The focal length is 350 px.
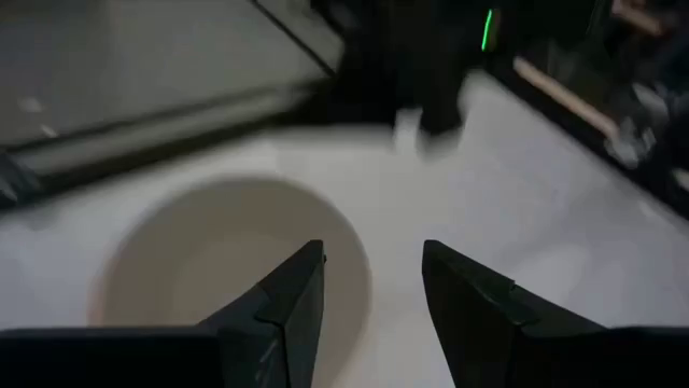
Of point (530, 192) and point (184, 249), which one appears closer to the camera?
point (184, 249)

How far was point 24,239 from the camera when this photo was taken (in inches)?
10.84

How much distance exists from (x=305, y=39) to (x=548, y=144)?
207.5 centimetres

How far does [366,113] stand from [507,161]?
0.417 metres

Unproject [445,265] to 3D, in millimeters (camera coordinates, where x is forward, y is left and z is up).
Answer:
(87, -24, -17)

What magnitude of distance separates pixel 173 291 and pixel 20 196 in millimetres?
167

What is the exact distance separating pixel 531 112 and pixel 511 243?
36.6 centimetres

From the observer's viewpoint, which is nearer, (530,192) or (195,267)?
(195,267)

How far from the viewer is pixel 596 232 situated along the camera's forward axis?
487 mm

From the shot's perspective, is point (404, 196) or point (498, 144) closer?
point (404, 196)

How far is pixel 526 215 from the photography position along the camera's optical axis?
46.8cm

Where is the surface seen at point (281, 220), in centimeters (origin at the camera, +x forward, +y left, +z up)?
(29.1, 5.5, -1.9)

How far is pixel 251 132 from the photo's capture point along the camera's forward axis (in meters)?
0.419

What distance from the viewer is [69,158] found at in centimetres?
31.7

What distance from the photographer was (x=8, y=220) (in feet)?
0.923

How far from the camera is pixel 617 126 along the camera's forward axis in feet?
2.310

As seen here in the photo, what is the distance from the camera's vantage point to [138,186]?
332 mm

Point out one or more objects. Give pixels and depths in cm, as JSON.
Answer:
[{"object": "bowl", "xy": [215, 268], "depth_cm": 26.8}]
